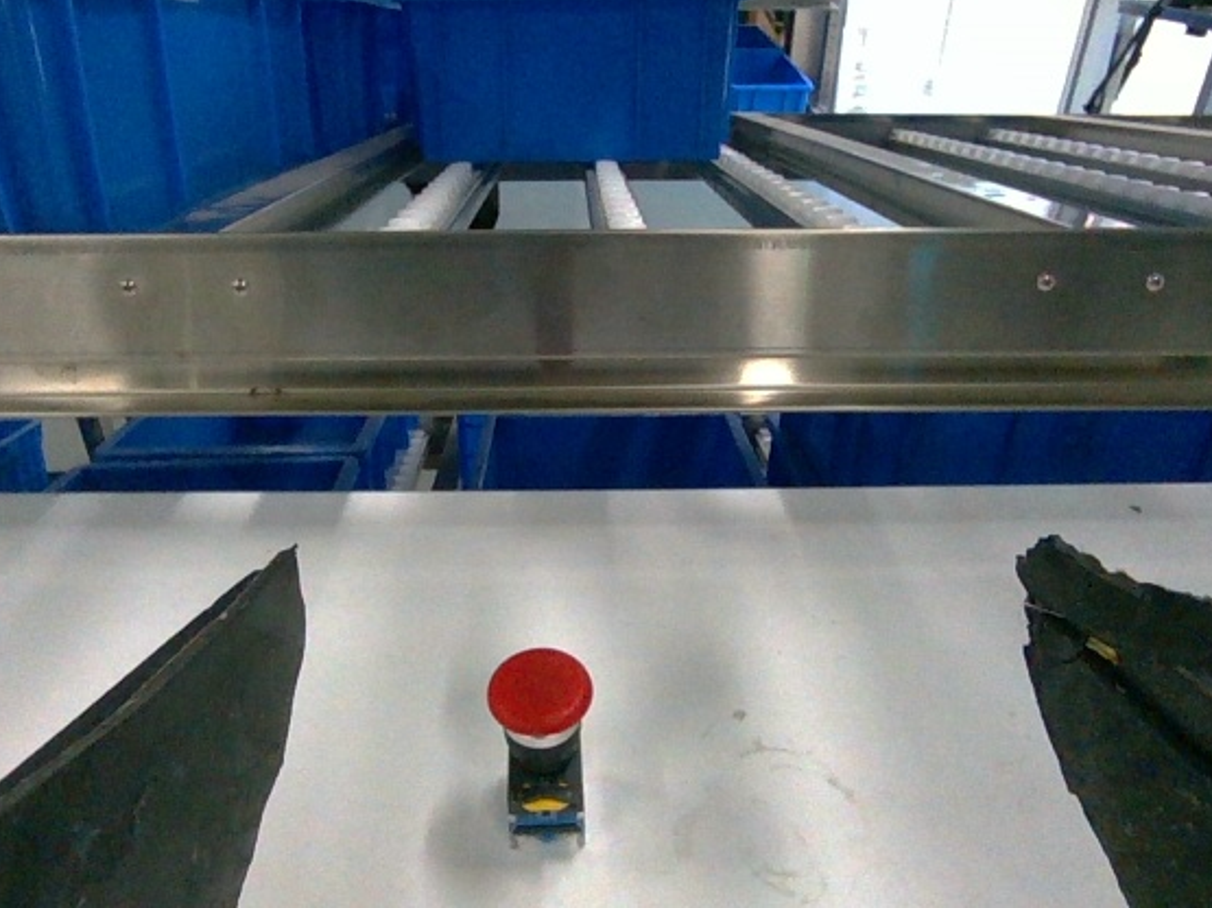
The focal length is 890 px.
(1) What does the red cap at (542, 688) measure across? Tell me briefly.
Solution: Width-wise, the red cap at (542, 688) comes in at 36 millimeters.
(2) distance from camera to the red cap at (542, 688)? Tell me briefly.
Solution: The red cap at (542, 688) appears at a camera distance of 317 millimeters.
